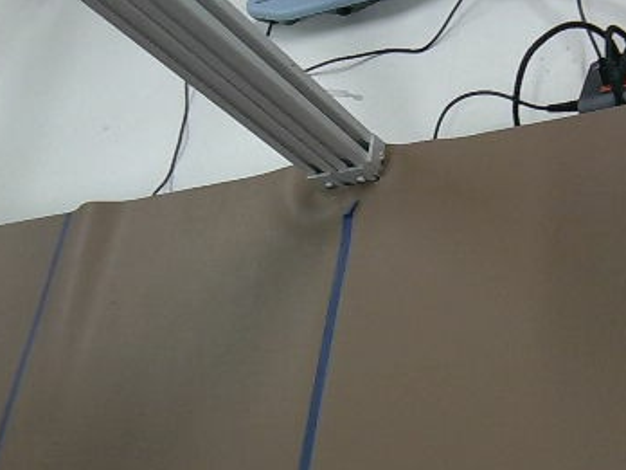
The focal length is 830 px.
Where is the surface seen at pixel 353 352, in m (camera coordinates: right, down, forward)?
(0.031, 0.089, 0.629)

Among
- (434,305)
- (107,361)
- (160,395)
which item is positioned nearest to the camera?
(434,305)

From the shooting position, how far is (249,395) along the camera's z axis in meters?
0.679

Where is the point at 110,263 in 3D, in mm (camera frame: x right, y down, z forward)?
(-203, 30, 872)

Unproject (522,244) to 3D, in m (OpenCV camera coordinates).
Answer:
(0.148, 0.006, 0.576)

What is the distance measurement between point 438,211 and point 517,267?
0.089 metres

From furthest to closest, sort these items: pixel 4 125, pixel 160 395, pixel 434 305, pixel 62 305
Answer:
pixel 4 125 > pixel 62 305 > pixel 160 395 > pixel 434 305

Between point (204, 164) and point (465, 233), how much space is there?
48.9cm

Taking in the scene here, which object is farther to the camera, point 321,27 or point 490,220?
point 321,27

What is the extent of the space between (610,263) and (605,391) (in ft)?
0.284

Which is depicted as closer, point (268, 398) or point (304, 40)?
point (268, 398)

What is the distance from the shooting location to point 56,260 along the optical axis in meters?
0.936

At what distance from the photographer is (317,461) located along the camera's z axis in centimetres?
60.8

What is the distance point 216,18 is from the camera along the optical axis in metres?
0.553

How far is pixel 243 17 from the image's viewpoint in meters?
0.566

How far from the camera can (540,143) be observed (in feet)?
1.977

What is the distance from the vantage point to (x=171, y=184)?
105.1cm

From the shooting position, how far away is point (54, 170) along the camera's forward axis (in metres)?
1.235

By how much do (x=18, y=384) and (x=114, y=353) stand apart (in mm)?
140

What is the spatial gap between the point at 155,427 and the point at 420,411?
266 millimetres

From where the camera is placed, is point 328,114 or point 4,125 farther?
point 4,125

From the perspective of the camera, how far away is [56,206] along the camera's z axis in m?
1.195

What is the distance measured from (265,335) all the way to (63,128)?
2.293 feet
